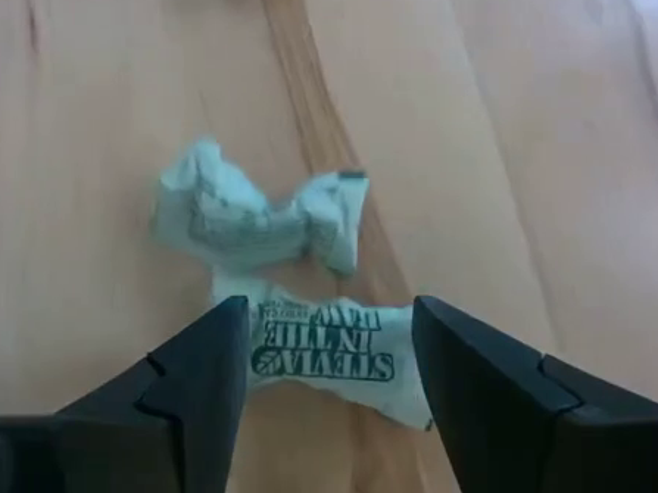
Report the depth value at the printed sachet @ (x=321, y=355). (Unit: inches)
From the lens, the printed sachet @ (x=321, y=355) is about 4.4 in away.
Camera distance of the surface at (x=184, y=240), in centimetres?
Measured from the camera, the surface at (x=184, y=240) is 11.5 cm away.
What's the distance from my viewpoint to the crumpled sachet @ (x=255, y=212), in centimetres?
From the lens, the crumpled sachet @ (x=255, y=212) is about 11.2 cm away.
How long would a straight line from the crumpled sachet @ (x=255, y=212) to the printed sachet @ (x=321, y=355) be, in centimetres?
The segment joining the crumpled sachet @ (x=255, y=212) and the printed sachet @ (x=321, y=355) has a length of 3.7 cm.
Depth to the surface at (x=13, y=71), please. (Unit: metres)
Relative to the camera, the surface at (x=13, y=71) sits at a depth of 0.120 m.
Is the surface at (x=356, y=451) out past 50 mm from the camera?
Yes
